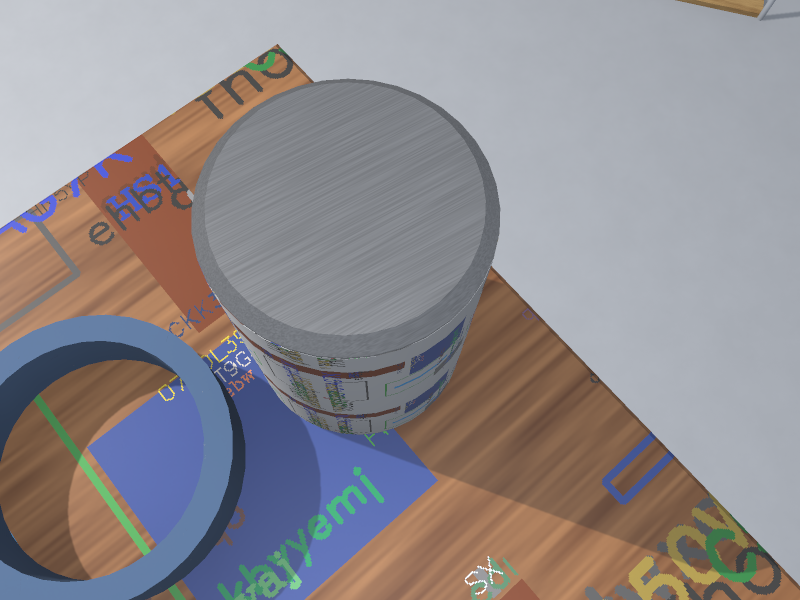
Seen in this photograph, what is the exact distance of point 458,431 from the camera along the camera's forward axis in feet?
0.884

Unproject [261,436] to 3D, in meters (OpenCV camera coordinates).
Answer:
(-0.049, 0.048, 0.268)

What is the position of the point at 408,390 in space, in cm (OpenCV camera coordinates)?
(0.2, 2.6, 21.6)

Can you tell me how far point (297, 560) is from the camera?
25.4cm

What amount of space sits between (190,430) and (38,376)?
55mm

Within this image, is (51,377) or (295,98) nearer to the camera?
(295,98)

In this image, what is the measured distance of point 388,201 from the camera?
0.177 meters

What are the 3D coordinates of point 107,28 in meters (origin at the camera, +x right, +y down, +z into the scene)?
(-0.548, -0.509, 1.412)

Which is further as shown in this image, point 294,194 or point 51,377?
point 51,377

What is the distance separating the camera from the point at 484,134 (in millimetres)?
1351

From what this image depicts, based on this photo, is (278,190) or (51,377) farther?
(51,377)

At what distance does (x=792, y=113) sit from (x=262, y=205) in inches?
57.20

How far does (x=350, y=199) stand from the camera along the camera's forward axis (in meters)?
0.177

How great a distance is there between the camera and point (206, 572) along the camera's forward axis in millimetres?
252

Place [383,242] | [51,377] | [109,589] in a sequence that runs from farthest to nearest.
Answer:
[51,377] > [109,589] > [383,242]

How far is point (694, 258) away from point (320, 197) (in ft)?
3.992

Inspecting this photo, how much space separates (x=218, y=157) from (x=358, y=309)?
5.1 cm

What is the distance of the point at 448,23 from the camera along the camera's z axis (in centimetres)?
143.2

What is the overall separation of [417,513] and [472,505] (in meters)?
0.019

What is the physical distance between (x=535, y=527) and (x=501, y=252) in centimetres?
103.5

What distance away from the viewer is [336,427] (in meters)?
0.254

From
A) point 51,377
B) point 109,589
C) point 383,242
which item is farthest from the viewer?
point 51,377

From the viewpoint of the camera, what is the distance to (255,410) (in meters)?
0.271
